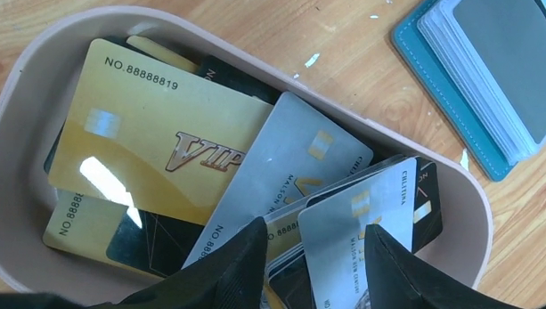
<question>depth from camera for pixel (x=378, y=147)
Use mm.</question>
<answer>164 millimetres.</answer>
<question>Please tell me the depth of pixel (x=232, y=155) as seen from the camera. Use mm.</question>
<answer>153 millimetres from the camera.</answer>
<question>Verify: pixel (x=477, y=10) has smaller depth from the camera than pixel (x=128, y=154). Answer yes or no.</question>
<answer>no</answer>
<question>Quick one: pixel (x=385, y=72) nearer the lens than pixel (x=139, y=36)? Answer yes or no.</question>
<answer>no</answer>
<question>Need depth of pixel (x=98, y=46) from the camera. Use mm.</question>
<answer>The depth is 140 millimetres.</answer>
